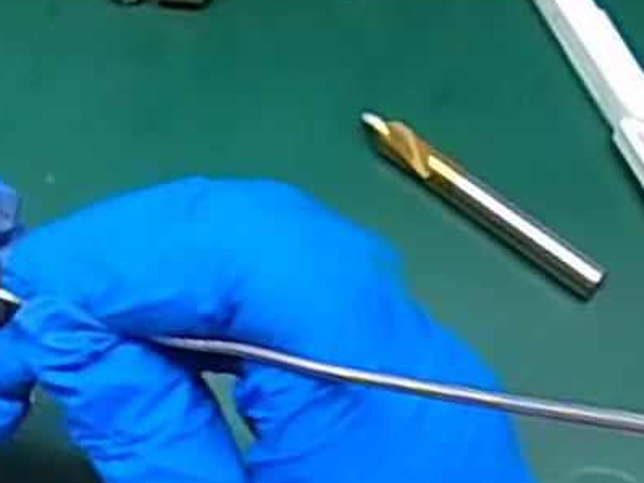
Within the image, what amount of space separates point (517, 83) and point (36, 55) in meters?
0.149

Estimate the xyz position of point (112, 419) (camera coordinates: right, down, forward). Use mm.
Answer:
(-34, 29, 207)

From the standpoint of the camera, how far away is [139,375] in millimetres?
206

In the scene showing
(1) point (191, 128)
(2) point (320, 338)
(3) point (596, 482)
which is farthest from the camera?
(1) point (191, 128)

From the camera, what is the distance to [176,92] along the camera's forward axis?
38.4 centimetres

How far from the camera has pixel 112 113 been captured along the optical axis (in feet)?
1.245

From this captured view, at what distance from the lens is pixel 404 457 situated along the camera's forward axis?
0.196 metres

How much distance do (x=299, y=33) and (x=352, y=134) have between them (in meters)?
0.041

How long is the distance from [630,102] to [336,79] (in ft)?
0.283

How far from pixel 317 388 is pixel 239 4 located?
231 mm

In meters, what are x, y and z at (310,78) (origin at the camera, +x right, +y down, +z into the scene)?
(-0.004, -0.050, 0.388)

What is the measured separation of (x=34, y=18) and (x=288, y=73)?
8.3 cm

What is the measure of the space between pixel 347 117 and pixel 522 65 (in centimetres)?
5.9

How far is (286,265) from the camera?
0.631 ft

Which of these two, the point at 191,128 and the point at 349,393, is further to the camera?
the point at 191,128

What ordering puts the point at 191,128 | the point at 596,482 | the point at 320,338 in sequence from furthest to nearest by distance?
the point at 191,128 → the point at 596,482 → the point at 320,338

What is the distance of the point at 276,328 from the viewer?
0.191m

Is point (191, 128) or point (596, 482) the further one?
point (191, 128)

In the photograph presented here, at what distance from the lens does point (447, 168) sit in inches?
14.53

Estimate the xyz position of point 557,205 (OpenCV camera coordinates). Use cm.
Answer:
(6.8, -1.1, 37.6)

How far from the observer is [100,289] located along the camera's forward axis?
0.202m

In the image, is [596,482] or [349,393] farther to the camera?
[596,482]

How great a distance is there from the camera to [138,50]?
391 millimetres
